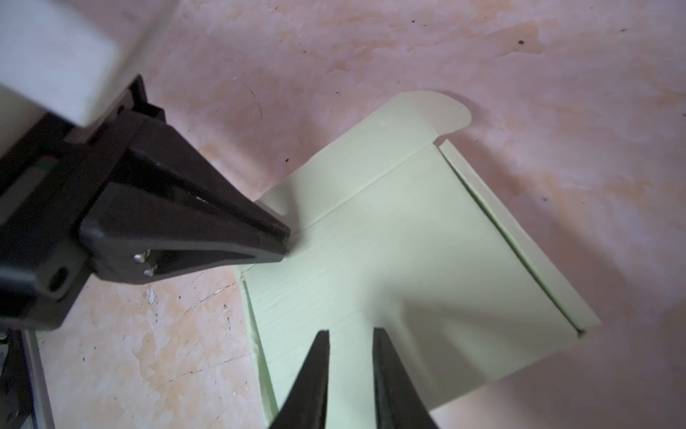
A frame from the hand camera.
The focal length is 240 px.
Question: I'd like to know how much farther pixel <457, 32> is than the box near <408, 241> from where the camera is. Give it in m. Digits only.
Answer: 0.08

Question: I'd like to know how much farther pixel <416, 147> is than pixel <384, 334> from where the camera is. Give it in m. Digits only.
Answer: 0.05

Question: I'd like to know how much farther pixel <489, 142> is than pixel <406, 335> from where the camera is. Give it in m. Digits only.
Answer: 0.05

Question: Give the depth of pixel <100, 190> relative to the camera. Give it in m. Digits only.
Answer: 0.09

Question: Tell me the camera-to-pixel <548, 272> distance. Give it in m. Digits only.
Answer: 0.10

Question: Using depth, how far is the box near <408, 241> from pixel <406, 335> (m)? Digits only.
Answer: 0.04

